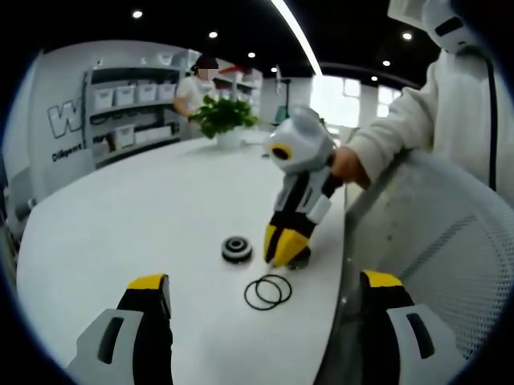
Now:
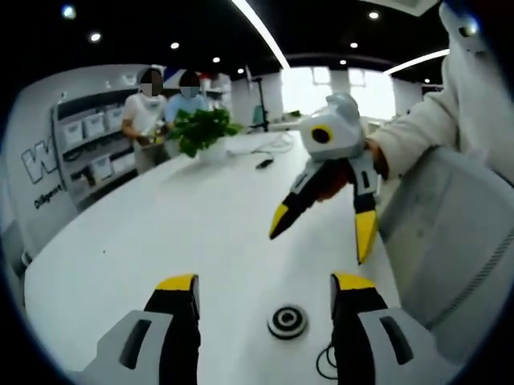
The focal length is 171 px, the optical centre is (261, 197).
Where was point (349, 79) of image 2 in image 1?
[378, 97]
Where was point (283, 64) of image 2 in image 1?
[316, 71]
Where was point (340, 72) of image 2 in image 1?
[371, 88]
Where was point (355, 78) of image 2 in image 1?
[384, 96]
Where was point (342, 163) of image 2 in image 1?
moved
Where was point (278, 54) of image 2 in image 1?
[312, 61]
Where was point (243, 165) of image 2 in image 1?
[252, 155]
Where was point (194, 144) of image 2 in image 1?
[214, 128]
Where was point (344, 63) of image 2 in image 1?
[376, 80]
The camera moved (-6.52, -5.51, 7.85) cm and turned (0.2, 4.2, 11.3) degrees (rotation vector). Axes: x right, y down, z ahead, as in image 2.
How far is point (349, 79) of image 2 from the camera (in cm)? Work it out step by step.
Same point in image 1: (378, 97)
Lens distortion: too large to triangulate
Estimated depth ≈ 357.0 cm
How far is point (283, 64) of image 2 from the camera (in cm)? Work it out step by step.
Same point in image 1: (316, 71)
Lens distortion: too large to triangulate
Estimated depth ≈ 355.9 cm
